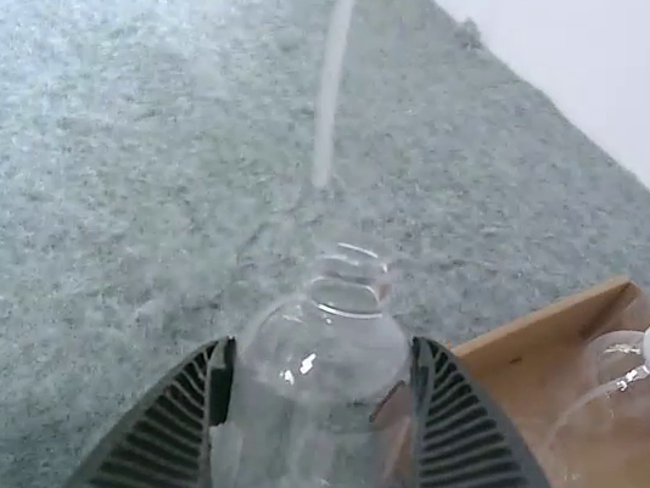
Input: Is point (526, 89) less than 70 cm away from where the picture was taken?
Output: yes
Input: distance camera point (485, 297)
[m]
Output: Roughly 0.347 m.
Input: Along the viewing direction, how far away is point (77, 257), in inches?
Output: I'd say 11.5 in.
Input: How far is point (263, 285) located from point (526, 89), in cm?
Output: Somewhere around 37.7 cm.
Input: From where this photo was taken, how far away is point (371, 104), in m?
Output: It's 0.454 m away.
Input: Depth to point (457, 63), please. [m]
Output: I'd estimate 0.539 m.
